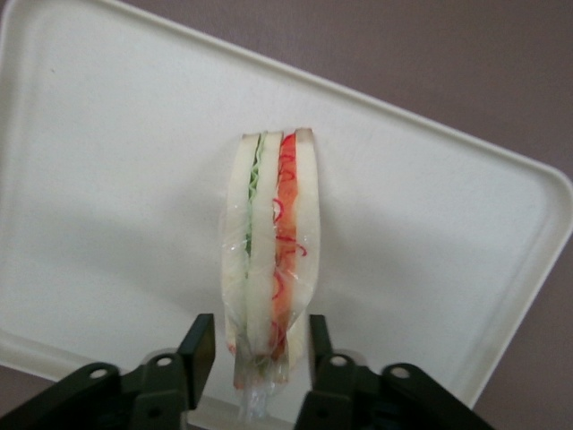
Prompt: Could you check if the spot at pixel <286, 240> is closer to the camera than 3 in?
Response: nope

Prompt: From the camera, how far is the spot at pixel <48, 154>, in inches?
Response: 9.1

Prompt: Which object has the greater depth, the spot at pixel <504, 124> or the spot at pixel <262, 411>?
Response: spot at pixel <504, 124>

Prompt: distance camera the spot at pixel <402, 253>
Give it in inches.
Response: 9.7

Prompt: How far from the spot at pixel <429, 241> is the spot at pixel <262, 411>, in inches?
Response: 6.2

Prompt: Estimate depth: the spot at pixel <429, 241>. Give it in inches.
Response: 9.6

